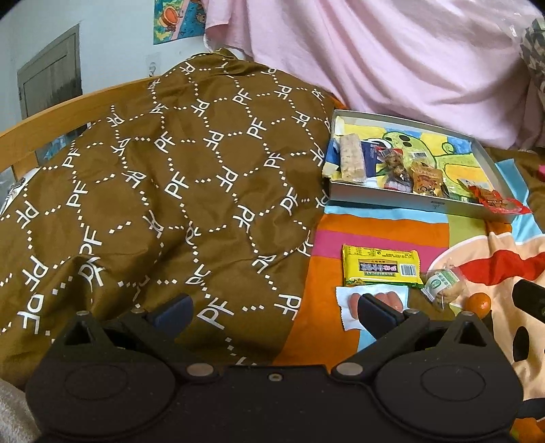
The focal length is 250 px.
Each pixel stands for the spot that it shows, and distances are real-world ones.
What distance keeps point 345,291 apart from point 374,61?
1.684 ft

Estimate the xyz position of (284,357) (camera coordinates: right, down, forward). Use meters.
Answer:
(0.008, 0.110, 0.211)

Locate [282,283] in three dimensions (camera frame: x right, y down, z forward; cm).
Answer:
(0.8, 5.4, 28.3)

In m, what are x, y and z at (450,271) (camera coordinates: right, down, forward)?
(0.232, 0.048, 0.279)

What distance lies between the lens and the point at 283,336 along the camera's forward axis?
0.225 meters

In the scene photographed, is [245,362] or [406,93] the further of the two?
[406,93]

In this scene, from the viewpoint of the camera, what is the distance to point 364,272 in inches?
11.73

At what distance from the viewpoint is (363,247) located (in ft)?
1.061

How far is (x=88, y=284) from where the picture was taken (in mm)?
169

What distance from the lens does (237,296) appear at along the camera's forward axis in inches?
9.62

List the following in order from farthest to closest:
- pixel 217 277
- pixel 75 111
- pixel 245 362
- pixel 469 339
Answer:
pixel 75 111, pixel 217 277, pixel 245 362, pixel 469 339

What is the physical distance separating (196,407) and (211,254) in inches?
10.05

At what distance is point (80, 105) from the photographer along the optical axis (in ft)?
0.988

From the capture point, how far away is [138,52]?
0.622 meters

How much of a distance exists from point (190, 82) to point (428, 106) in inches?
20.29

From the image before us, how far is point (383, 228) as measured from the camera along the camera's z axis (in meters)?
0.342

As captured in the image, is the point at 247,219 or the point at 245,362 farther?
the point at 247,219

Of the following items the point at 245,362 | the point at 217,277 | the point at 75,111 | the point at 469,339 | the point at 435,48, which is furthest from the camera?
the point at 435,48

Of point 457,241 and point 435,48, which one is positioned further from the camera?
point 435,48

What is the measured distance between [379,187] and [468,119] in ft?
1.234

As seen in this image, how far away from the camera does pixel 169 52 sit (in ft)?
2.006

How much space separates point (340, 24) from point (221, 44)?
33.2 centimetres

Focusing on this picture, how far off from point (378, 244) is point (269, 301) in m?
0.170
